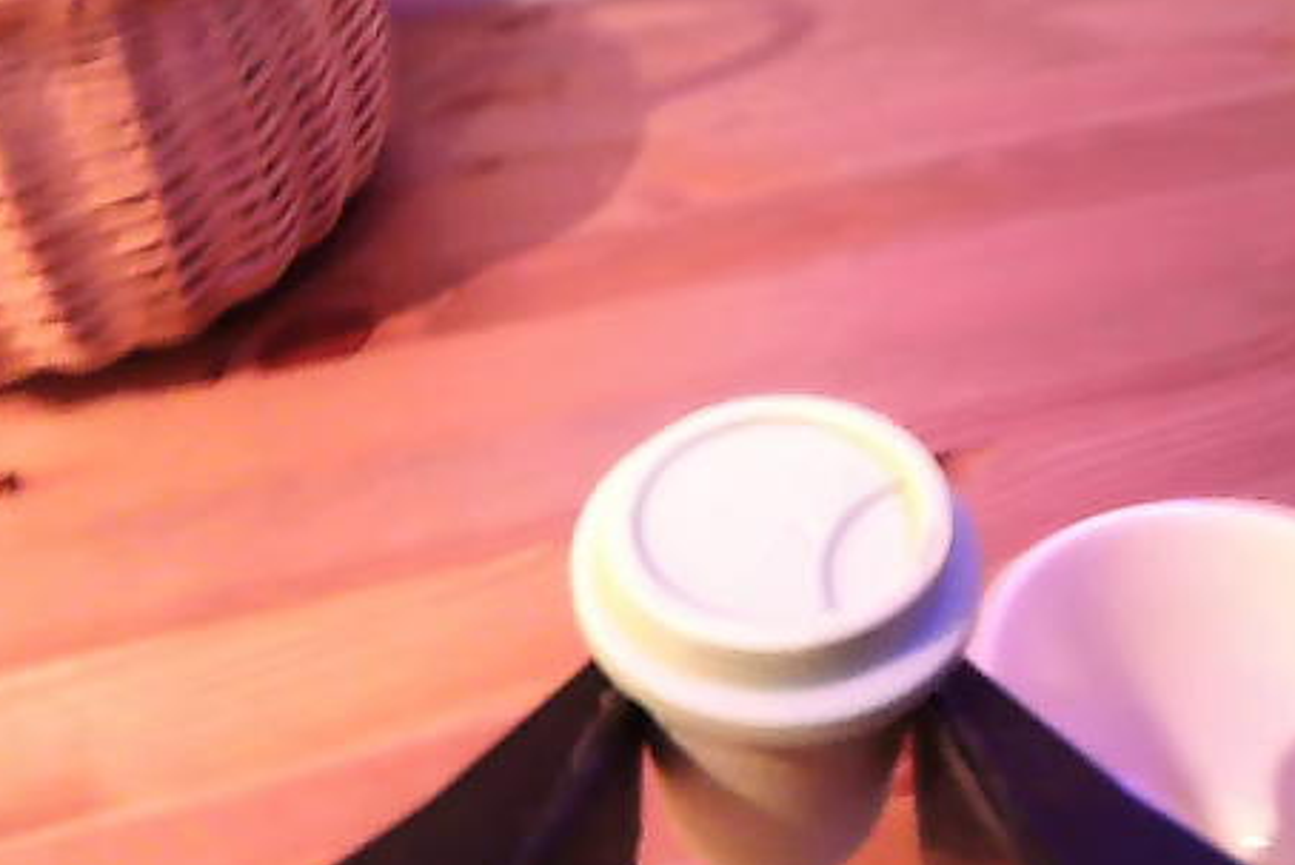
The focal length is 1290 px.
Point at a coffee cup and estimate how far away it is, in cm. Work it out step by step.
Location: (777, 566)
Edges: (639, 703), (971, 537)
Size in the image = sqrt((971 - 639)^2 + (703 - 537)^2) = 371 px
True size ≈ 3.2 cm
Depth = focal length * true size / size in the image = 1290 * 3.2 / 371 = 11.1 cm
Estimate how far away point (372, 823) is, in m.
0.27
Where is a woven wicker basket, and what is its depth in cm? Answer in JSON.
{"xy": [78, 149], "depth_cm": 32.3}
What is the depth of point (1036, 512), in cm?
32.7
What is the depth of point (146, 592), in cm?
32.2
